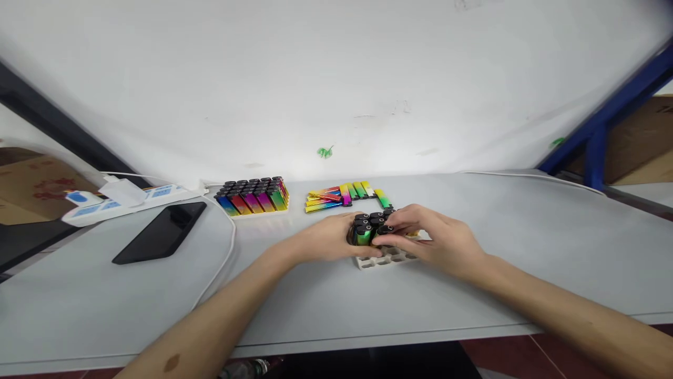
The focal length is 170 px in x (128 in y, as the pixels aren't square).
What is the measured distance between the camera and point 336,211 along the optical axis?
355 mm

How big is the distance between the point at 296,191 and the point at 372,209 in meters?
0.210

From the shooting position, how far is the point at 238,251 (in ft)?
0.895

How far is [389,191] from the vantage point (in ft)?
1.698

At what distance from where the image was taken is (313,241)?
209 mm

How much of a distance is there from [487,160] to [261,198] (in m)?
0.589

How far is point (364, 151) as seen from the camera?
0.429 meters

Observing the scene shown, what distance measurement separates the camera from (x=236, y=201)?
314mm

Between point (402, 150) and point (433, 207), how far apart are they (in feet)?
0.838

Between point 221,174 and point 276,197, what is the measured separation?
252 millimetres

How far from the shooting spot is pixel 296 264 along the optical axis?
198 mm

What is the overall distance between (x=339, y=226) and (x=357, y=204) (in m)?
0.148

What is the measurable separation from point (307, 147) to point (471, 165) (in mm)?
457

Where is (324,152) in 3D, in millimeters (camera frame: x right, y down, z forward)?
(-40, -125, 426)

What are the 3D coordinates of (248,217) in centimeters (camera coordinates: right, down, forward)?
(-19.0, 7.5, 34.8)

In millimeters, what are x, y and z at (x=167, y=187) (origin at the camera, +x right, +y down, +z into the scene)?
(-442, -9, 430)

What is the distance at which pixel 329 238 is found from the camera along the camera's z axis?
21.5 centimetres

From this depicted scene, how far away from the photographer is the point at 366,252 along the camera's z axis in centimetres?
22.9
